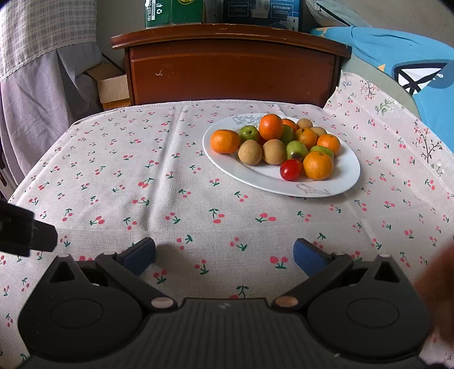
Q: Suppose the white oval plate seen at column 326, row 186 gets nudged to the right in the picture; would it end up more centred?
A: no
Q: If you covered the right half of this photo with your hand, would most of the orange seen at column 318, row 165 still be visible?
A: no
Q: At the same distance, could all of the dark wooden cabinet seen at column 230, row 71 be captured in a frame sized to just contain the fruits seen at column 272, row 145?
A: no
